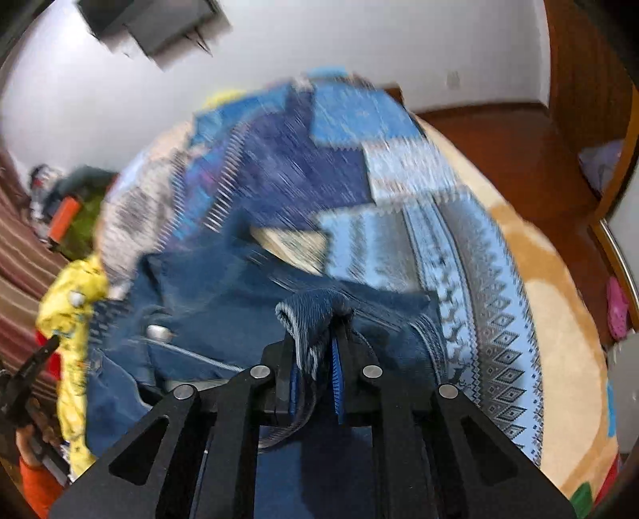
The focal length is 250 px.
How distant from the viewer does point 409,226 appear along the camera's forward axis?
8.65 inches

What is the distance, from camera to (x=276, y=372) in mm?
76

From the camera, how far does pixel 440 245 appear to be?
190 millimetres

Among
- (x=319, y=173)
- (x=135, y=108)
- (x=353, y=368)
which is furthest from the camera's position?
(x=135, y=108)

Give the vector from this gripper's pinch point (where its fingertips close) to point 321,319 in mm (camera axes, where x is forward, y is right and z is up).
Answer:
(-34, 3, 15)

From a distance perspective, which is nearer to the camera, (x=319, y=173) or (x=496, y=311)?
(x=496, y=311)

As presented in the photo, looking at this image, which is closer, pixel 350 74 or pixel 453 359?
pixel 453 359

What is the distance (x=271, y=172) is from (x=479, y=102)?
1.619 m

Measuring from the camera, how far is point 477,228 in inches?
7.30

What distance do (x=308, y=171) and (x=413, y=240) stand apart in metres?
0.207

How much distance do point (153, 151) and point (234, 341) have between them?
1.911ft

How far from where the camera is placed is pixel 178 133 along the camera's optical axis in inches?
19.53

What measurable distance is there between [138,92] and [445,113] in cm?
178.8

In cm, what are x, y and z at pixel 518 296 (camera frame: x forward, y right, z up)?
(13.9, 16.0, -2.5)

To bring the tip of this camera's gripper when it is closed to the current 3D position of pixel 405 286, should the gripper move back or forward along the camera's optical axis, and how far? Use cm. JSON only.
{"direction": "forward", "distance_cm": 5.3}

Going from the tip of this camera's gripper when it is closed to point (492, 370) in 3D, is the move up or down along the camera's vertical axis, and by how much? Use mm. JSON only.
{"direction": "down", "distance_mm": 37}

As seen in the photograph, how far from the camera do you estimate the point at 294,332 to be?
0.088 m

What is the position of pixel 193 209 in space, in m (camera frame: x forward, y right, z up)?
(0.366, -0.194, 0.089)

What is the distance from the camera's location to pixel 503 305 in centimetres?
14.3

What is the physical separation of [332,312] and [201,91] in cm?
138.8

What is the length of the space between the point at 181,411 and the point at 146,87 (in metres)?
1.512

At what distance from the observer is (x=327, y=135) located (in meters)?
0.382

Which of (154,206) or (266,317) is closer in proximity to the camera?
(266,317)

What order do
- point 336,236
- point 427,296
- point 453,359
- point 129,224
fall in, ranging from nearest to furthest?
1. point 453,359
2. point 427,296
3. point 336,236
4. point 129,224

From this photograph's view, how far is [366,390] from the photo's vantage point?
0.225 ft

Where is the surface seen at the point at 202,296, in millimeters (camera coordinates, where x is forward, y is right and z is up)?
(197, -94, -28)

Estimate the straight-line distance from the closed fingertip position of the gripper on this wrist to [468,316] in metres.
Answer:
0.117
